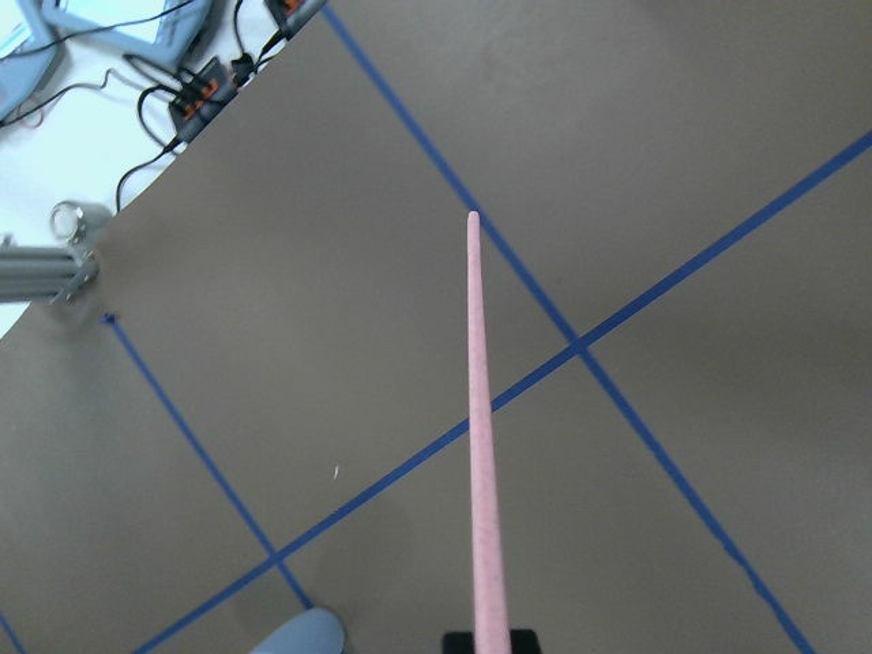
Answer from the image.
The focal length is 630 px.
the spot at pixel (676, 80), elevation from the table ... 0.0 cm
